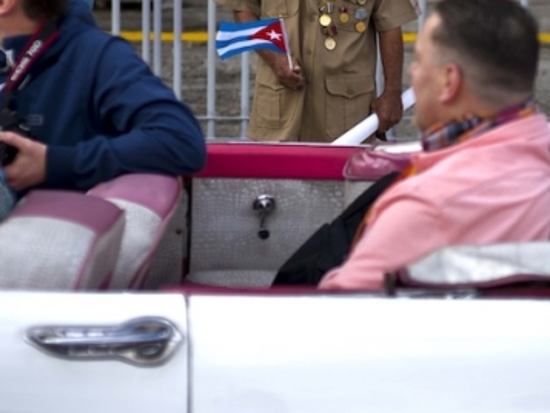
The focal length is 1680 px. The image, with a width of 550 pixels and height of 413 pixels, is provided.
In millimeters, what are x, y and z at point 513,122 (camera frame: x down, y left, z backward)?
(-144, -409, -2875)

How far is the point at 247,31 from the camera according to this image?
552 centimetres

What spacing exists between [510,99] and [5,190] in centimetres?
95

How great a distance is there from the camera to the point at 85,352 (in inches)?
95.7

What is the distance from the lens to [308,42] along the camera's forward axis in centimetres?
582

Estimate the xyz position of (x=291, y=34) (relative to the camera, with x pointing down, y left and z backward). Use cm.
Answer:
(-60, -6, -580)

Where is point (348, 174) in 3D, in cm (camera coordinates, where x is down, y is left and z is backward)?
(-7, -16, -370)

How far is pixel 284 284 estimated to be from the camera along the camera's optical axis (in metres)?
3.35

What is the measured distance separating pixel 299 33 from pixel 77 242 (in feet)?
10.5

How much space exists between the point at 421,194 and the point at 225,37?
9.11 feet

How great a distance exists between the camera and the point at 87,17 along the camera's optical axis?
3.80 m

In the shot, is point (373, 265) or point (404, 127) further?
point (404, 127)

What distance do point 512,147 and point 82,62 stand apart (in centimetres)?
114

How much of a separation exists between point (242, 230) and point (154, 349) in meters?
1.39

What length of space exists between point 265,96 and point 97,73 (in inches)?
90.2

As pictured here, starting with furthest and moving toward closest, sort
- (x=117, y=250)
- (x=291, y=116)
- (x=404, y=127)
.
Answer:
(x=404, y=127) → (x=291, y=116) → (x=117, y=250)

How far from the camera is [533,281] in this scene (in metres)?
2.65

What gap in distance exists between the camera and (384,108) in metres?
5.76

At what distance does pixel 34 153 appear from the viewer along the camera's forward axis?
3.25m

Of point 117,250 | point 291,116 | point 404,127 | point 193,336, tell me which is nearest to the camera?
point 193,336

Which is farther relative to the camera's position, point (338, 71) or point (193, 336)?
point (338, 71)

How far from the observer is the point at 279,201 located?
3.80m
